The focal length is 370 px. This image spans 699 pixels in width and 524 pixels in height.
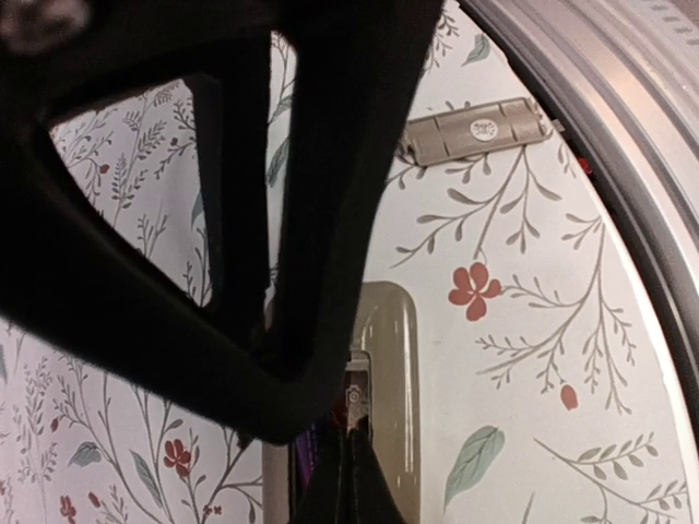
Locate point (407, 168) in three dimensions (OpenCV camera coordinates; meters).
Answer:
(0.024, -0.035, 0.143)

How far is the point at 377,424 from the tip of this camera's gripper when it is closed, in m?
0.010

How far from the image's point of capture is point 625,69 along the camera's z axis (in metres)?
0.132

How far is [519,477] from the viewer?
9.6cm

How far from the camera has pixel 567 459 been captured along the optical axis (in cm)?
9.3

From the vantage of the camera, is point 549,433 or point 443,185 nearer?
point 549,433

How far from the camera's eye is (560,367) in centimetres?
10.4

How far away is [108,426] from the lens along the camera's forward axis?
0.138 m

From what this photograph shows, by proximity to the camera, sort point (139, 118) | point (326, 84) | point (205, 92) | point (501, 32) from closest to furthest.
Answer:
point (326, 84), point (205, 92), point (501, 32), point (139, 118)

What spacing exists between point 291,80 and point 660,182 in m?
0.181

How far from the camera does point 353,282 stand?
52 millimetres

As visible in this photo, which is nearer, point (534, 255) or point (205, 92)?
point (205, 92)

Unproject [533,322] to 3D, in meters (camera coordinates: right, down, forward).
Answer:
(0.062, 0.022, 0.112)

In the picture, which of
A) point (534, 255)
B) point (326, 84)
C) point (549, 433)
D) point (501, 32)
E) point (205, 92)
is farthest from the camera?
point (501, 32)

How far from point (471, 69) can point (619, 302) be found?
4.74 inches

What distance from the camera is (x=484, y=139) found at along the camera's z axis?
0.136 metres

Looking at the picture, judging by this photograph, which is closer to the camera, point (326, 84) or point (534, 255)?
point (326, 84)

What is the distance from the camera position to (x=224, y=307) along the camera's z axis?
0.239ft

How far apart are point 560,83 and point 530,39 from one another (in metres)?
0.031

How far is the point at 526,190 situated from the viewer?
0.128m

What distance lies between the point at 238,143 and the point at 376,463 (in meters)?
0.074

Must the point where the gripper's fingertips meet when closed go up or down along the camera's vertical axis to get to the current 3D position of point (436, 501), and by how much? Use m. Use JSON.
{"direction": "down", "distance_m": 0.027}

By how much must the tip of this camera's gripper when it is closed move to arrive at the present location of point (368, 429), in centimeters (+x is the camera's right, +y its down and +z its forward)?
(0.6, -0.4, 0.3)

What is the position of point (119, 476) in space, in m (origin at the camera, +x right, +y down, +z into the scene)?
(-0.104, 0.100, 0.128)

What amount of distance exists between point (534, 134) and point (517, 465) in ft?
0.402

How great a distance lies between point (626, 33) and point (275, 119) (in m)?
0.197

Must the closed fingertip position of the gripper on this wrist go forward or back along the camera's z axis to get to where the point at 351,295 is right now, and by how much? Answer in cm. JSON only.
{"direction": "back", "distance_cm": 4.1}
